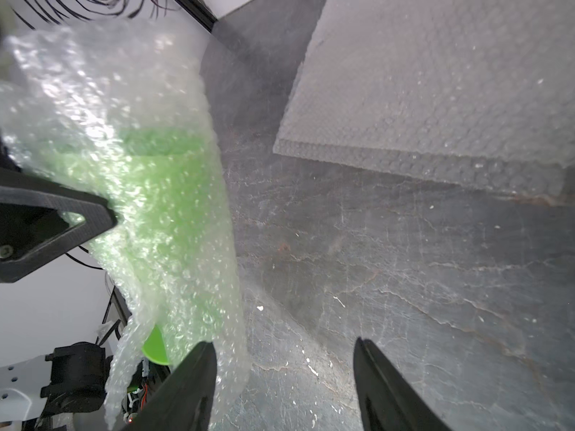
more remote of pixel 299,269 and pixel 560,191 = pixel 299,269
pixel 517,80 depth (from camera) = 194 mm
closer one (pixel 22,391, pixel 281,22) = pixel 22,391
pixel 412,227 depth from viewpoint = 225 mm
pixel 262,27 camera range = 481 mm
